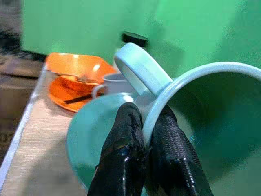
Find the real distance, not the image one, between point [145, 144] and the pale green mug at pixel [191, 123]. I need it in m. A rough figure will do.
Straight line: 0.08 m.
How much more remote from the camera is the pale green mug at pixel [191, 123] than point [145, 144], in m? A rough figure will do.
Just about 0.07 m.
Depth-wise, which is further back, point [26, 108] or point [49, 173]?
Point [26, 108] sits farther back.
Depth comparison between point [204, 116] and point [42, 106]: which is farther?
That's point [42, 106].
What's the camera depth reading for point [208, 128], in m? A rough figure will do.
I'd say 0.13 m.
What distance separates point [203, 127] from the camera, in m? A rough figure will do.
It's about 0.14 m away.
